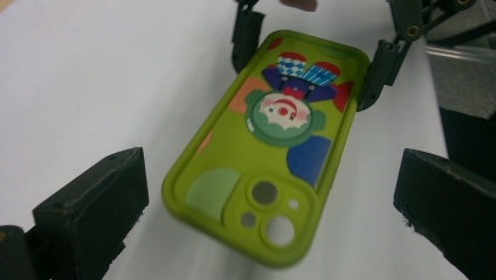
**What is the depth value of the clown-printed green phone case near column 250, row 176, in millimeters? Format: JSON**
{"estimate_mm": 129}

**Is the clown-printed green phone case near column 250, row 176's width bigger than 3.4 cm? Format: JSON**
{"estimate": true}

